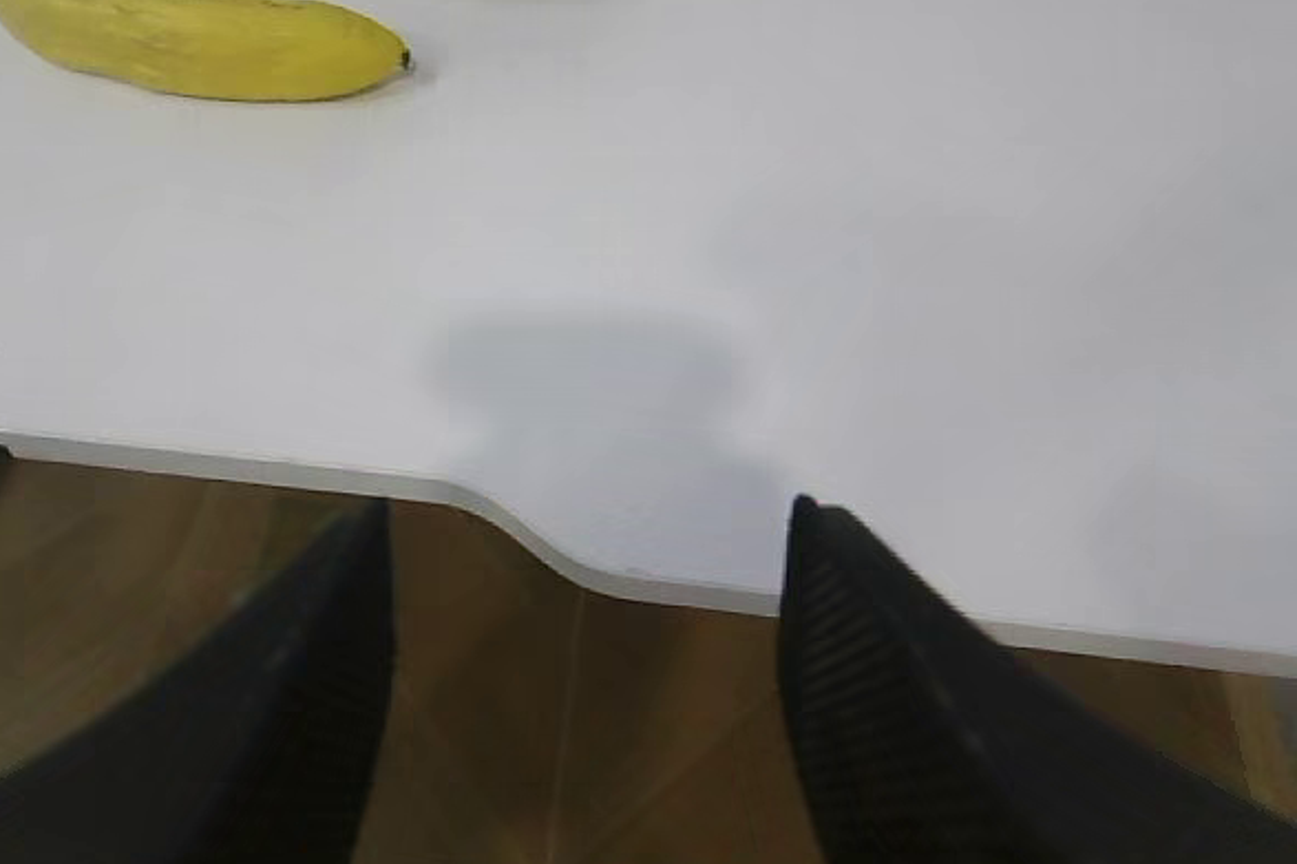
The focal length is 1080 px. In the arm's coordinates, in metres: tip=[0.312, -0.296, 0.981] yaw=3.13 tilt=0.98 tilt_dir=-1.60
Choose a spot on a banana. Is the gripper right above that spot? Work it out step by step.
Banana: at (155, 34)
Spot straight below the gripper: (552, 838)
Error right in the image: about -0.150 m
Error up in the image: about 0.279 m
Image right, in the arm's axes = (cos(yaw), sin(yaw)) = (cos(3.13), sin(3.13)) = (-1.000, 0.012)
Image up, in the arm's axes = (-sin(yaw), cos(yaw)) = (-0.012, -1.000)
Move = error right * image right + error up * image up = -0.150 * (-1.000, 0.012) + 0.279 * (-0.012, -1.000) = (0.147, -0.281) m
Goal = tip + move = (0.312, -0.296) + (0.147, -0.281) = (0.459, -0.577) m
Length of the move = sqrt(0.147^2 + (-0.281)^2) = 0.317 m
Lined up (within 0.02 m)? 0.317 >= 0.02, so no
